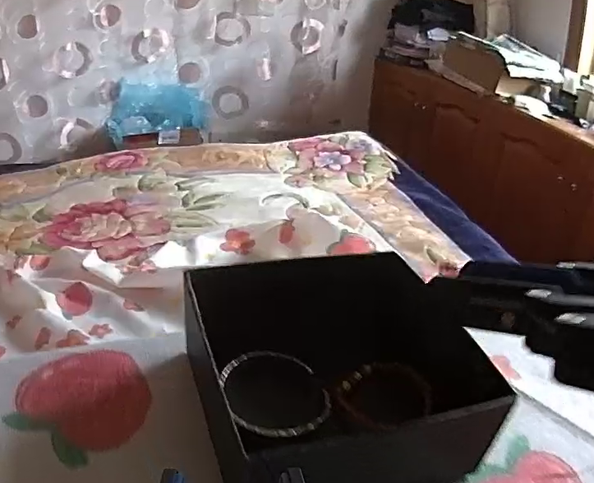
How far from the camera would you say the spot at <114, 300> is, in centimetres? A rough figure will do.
Estimated at 76 cm.
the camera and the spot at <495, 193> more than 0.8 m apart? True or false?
true
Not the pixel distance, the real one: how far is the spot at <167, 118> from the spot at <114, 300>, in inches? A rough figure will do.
Around 51 in.
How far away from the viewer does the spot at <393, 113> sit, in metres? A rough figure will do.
Somewhere near 2.20 m.
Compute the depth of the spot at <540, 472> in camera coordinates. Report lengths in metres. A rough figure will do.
The depth is 0.23 m.
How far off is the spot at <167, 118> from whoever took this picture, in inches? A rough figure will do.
Somewhere near 75 in.
